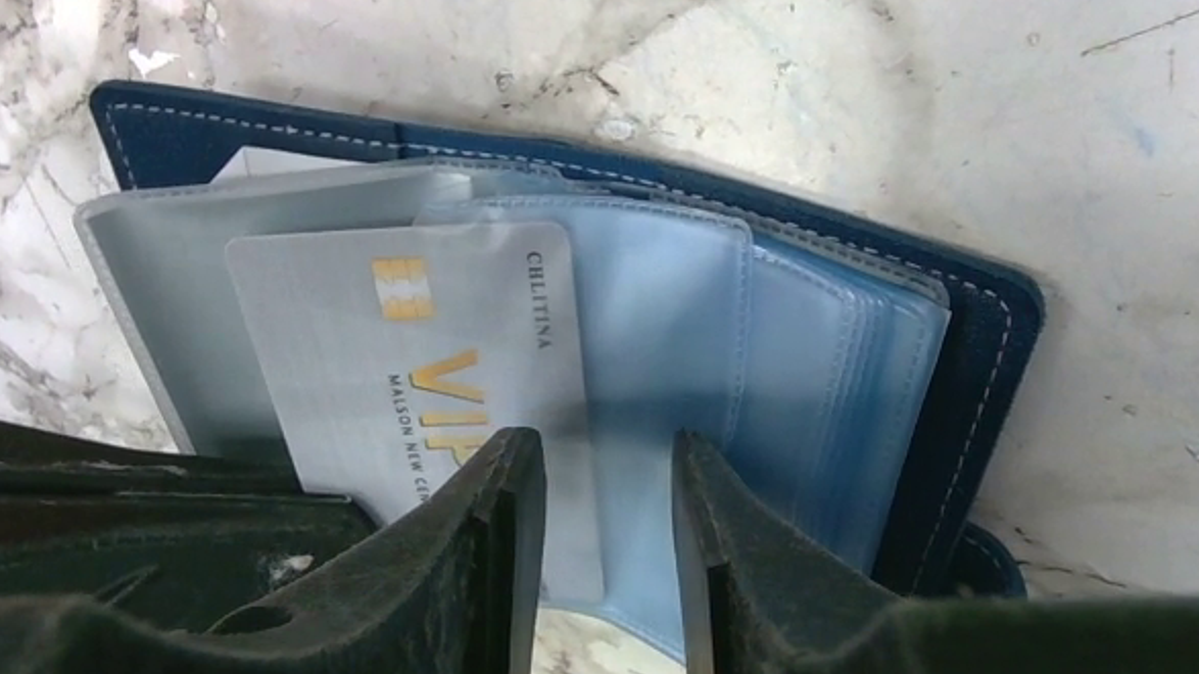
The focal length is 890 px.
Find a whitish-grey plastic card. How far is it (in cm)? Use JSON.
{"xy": [423, 356], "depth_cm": 15.0}
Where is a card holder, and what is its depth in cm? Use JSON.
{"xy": [975, 356], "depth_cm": 11.7}
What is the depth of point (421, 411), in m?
0.156
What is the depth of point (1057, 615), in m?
0.034
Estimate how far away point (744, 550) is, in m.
0.091
